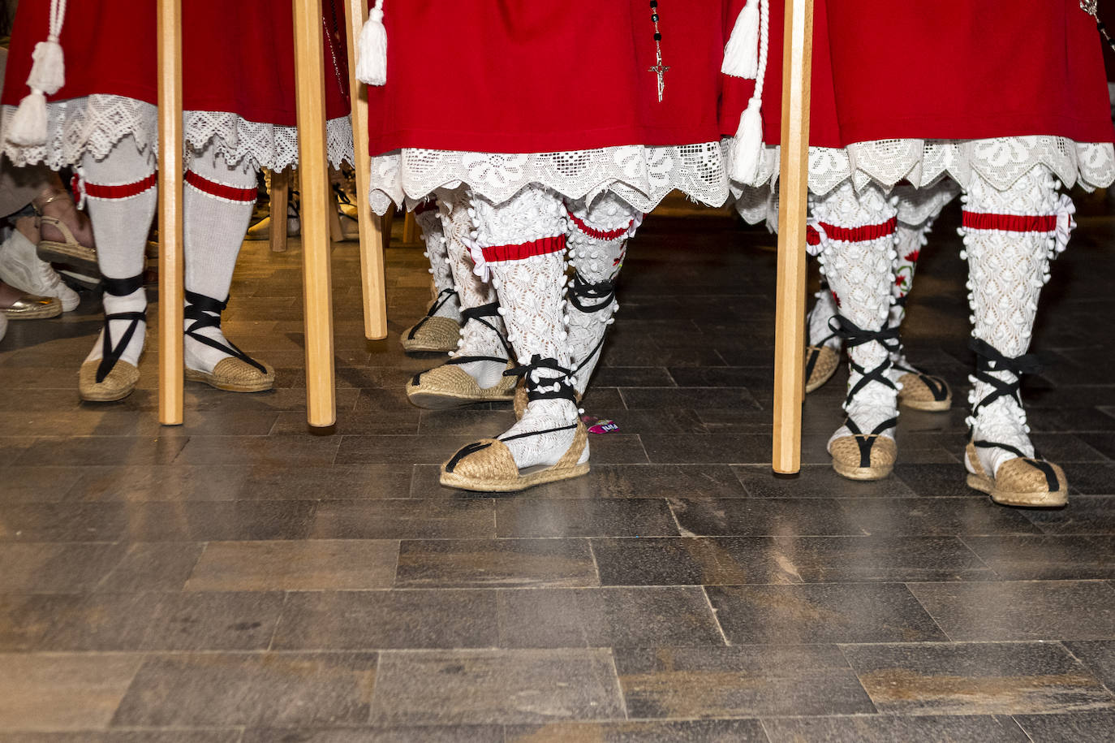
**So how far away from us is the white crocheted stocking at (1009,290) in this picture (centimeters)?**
~225.2 centimeters

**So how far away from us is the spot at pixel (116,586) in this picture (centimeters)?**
~193.1 centimeters

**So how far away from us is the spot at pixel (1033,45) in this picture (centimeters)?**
~212.7 centimeters

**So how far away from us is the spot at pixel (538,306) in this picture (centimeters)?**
~226.5 centimeters

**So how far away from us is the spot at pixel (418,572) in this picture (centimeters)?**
~199.3 centimeters

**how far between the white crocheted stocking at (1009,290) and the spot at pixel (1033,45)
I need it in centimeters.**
~36.1 centimeters

